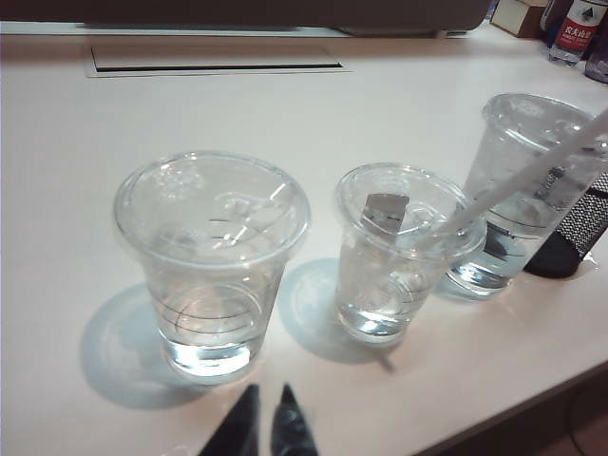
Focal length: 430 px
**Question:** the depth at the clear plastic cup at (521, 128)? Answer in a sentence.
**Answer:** In camera coordinates, the clear plastic cup at (521, 128) has a depth of 293mm.

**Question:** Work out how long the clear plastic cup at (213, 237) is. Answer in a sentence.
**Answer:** Judging from the image, the clear plastic cup at (213, 237) is about 123mm long.

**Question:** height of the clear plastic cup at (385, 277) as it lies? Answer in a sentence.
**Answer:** In this pose, the height of the clear plastic cup at (385, 277) is 111mm.

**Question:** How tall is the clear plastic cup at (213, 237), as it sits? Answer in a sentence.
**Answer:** The clear plastic cup at (213, 237) stands 126mm high.

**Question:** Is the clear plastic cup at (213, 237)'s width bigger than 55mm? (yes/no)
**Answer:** yes

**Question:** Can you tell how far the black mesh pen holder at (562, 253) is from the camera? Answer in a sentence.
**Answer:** Measured from the camera, the black mesh pen holder at (562, 253) is 405mm away.

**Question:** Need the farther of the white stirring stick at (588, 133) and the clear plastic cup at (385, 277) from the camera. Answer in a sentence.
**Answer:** Between the clear plastic cup at (385, 277) and the white stirring stick at (588, 133), the one that lies farther from the camera is the clear plastic cup.

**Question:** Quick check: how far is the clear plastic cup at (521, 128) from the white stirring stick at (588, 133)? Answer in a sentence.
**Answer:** The distance separating the clear plastic cup at (521, 128) and the white stirring stick at (588, 133) is roughly 95mm.

